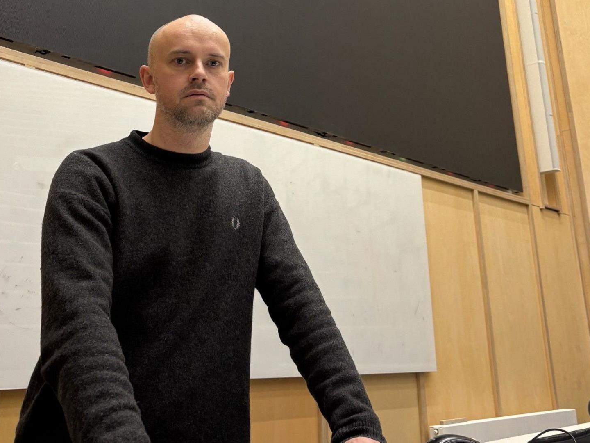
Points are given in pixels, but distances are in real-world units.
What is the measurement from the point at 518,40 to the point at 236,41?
2.96 metres

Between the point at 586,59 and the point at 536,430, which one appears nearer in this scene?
the point at 536,430

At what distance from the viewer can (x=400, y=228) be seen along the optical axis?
3.42 meters

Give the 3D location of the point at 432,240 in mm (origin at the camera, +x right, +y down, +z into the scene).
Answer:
(848, 118, 3640)

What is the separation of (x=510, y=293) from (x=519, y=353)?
404mm

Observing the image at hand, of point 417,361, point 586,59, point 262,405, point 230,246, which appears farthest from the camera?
point 586,59

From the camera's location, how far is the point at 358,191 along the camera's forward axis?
3.26 meters

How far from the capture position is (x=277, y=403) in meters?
2.71

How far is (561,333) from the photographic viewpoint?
4.25 m

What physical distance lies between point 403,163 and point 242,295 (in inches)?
105

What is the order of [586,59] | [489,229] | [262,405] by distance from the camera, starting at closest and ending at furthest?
[262,405] → [489,229] → [586,59]

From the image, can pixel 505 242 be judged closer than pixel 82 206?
No

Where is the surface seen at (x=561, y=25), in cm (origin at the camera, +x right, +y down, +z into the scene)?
(237, -174, 515)

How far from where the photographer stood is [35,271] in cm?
213

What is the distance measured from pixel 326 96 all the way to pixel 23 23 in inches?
59.6

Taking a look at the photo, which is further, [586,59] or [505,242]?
[586,59]

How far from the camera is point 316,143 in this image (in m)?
3.15

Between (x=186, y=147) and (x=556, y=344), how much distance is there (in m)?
3.80

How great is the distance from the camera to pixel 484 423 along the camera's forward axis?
10.9 feet

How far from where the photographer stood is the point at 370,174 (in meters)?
3.34

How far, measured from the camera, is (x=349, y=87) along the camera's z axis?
3.36 m

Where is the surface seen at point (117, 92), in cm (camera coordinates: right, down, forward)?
(-72, -53, 249)

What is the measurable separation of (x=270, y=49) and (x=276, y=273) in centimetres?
212
